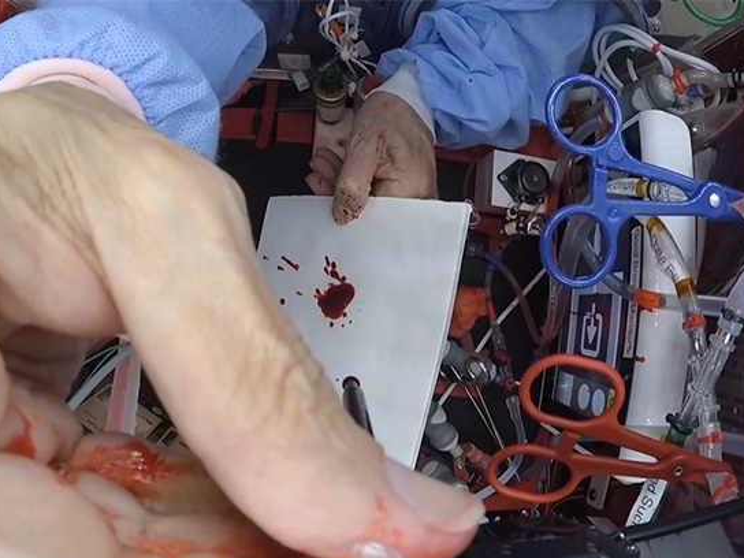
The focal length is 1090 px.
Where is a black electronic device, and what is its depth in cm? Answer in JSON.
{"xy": [735, 546], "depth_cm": 50.3}
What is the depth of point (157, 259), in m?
0.402
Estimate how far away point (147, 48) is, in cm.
56.2
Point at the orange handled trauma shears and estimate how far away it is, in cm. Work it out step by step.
Location: (594, 431)
Edge pixels: (501, 450), (728, 467)
Apparent span = √((728 − 501)² + (467 − 450)²) = 228 px
Real span ≈ 13.5 cm
Distance from the camera = focal length × real span / apparent span = 1090 × 13.5 / 228 = 64.5 cm
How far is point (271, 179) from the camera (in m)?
0.815
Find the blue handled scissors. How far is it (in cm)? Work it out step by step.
Location: (622, 207)
Edge pixels: (549, 127), (740, 220)
Apparent span = √((740 − 549)² + (220 − 127)²) = 212 px
Real span ≈ 12.8 cm
Distance from the camera = focal length × real span / apparent span = 1090 × 12.8 / 212 = 65.8 cm
